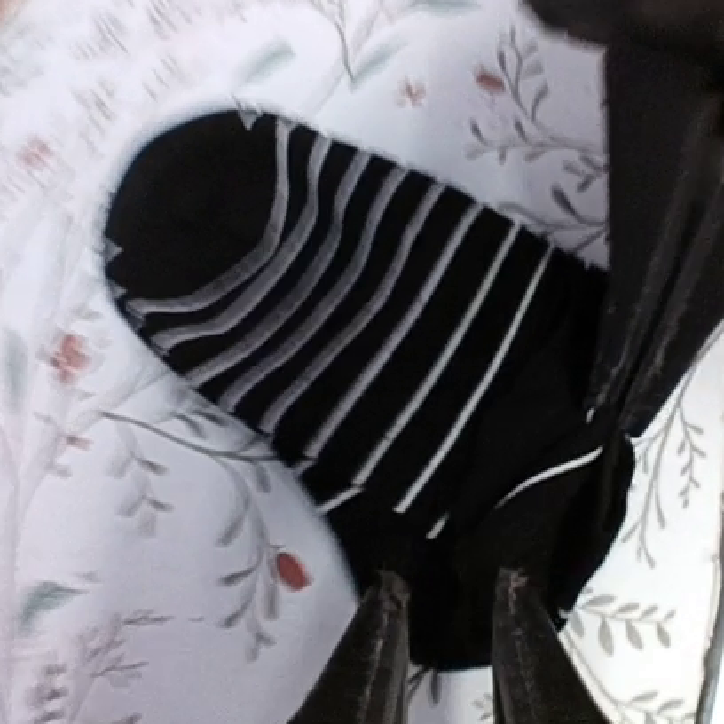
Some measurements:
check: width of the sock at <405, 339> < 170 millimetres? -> yes
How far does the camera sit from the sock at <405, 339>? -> roughly 14.7 centimetres
